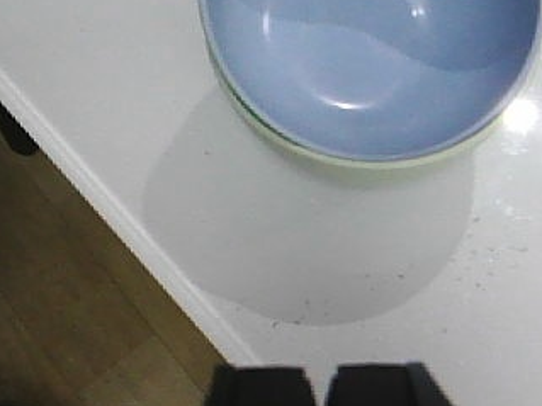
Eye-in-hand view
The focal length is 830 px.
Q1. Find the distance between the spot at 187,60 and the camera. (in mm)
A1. The depth is 400 millimetres.

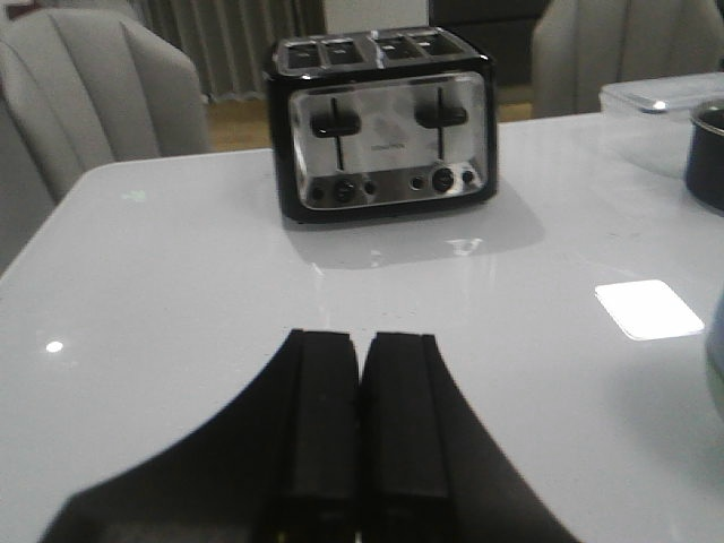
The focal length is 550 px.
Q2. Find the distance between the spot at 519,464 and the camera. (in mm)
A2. The depth is 359 millimetres.

